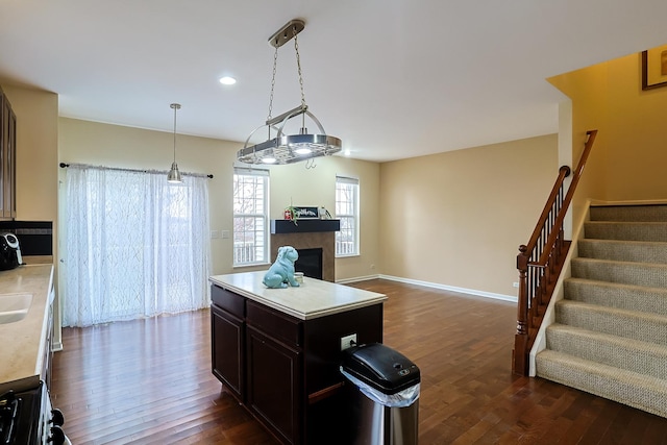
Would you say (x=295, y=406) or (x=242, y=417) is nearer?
(x=295, y=406)

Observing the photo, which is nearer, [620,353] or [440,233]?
[620,353]

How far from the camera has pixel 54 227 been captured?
3.43 meters

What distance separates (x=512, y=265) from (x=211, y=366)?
4.88 metres

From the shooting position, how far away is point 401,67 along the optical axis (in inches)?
113

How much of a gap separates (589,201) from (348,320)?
383cm

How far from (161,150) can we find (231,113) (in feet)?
5.00

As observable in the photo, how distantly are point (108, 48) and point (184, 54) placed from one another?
535 millimetres

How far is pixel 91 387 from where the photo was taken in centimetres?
280

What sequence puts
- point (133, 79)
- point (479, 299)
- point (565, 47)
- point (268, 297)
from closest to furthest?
point (268, 297) < point (565, 47) < point (133, 79) < point (479, 299)

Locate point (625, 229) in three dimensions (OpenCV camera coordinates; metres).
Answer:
(3.27, 0.08, 3.77)

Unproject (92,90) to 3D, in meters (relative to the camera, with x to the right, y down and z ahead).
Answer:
(-2.40, -1.31, 3.34)

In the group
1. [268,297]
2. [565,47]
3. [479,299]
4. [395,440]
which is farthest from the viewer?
[479,299]

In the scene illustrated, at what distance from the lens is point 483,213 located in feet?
19.8

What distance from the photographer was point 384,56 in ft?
8.81

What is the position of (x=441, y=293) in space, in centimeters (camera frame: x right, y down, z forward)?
(201, 132, 627)

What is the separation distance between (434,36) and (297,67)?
1122mm

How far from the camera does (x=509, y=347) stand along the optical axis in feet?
12.1

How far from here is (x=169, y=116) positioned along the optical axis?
13.8 feet

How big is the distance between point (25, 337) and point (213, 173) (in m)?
4.27

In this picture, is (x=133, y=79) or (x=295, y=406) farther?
(x=133, y=79)

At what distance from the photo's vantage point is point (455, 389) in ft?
9.21

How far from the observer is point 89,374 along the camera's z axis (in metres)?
3.02
